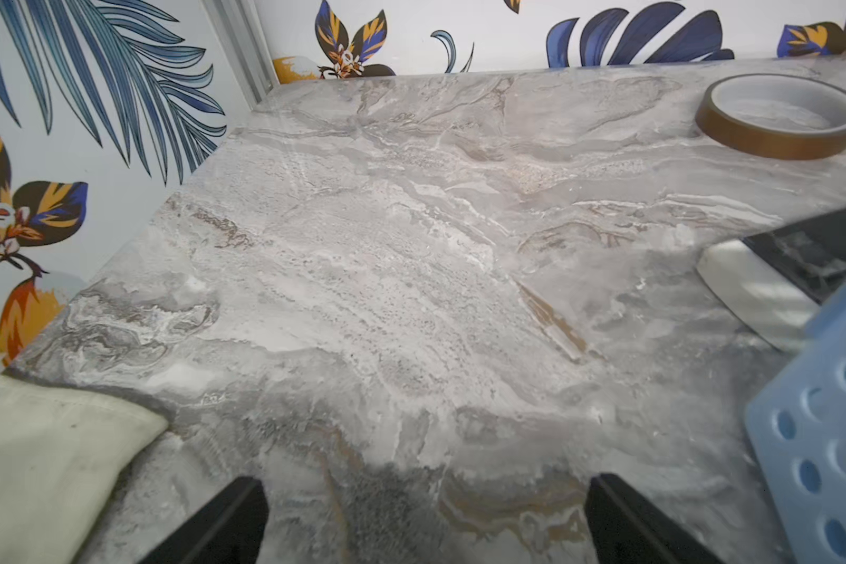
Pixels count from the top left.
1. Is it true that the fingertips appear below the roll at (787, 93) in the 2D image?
yes
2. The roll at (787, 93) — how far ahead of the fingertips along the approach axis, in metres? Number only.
0.25
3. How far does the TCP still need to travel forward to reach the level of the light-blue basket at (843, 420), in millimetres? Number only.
8
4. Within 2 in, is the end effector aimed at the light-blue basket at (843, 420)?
no
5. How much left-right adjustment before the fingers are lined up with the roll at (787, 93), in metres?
0.28 right
